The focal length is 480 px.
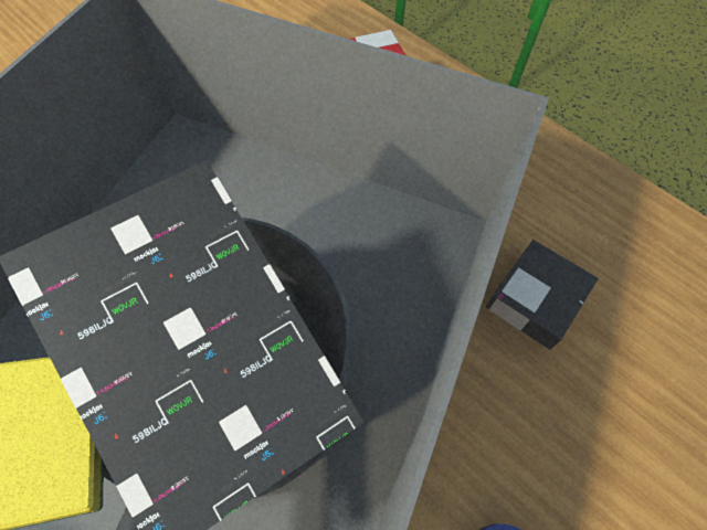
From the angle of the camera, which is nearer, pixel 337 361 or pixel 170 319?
pixel 170 319

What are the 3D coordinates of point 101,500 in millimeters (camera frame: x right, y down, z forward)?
(-145, 135, 275)

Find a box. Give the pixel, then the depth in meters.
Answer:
(542, 294), 0.445 meters

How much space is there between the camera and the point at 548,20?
1656 mm

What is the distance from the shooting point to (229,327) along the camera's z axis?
0.29m

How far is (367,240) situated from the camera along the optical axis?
0.50m

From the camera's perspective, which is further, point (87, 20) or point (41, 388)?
point (87, 20)

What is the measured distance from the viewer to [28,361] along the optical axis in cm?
28.4

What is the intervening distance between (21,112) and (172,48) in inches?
6.31

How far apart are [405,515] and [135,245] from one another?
0.712ft

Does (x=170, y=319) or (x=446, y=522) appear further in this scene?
(x=446, y=522)

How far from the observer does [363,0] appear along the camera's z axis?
1696 mm

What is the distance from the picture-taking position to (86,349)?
10.88 inches

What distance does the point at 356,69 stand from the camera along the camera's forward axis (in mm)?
416

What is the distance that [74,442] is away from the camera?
269mm

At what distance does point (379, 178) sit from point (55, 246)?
0.33 m

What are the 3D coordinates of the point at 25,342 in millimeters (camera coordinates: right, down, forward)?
(-303, 72, 442)

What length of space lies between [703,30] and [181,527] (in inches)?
83.27
